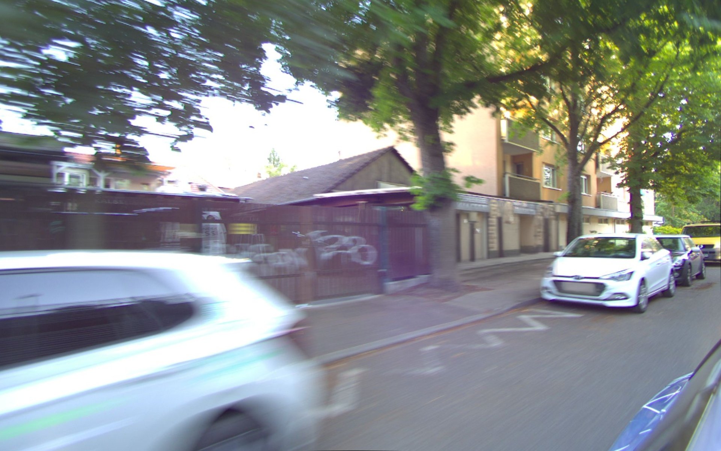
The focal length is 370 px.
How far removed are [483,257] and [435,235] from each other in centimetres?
326

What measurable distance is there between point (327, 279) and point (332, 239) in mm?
796

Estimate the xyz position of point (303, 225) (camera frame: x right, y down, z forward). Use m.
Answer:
(-1.04, 0.09, 7.48)

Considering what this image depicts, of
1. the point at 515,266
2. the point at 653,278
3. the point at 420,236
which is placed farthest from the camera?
the point at 515,266

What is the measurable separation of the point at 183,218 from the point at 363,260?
3.94m

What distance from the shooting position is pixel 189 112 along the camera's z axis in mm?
4037

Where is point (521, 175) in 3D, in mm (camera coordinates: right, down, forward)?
(9639, -2558, 21668)

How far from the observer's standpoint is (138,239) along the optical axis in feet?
18.4

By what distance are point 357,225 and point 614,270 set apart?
16.5 ft

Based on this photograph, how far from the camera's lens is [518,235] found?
43.0 feet

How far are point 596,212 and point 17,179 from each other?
2800 centimetres

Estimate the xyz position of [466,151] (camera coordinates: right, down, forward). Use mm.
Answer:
(5722, -3440, 19183)

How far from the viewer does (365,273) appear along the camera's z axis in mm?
8434

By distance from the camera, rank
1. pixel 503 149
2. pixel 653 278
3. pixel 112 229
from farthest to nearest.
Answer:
1. pixel 503 149
2. pixel 653 278
3. pixel 112 229

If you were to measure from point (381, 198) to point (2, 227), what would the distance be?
9696 millimetres

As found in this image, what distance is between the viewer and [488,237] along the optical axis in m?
11.8

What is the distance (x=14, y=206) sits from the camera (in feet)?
15.6

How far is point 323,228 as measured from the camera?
25.8 ft

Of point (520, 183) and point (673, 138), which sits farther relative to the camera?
point (673, 138)

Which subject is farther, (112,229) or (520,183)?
(520,183)

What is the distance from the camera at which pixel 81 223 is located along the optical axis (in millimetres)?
4362

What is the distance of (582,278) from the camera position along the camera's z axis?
7.11 m

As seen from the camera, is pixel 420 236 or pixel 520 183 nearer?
pixel 420 236
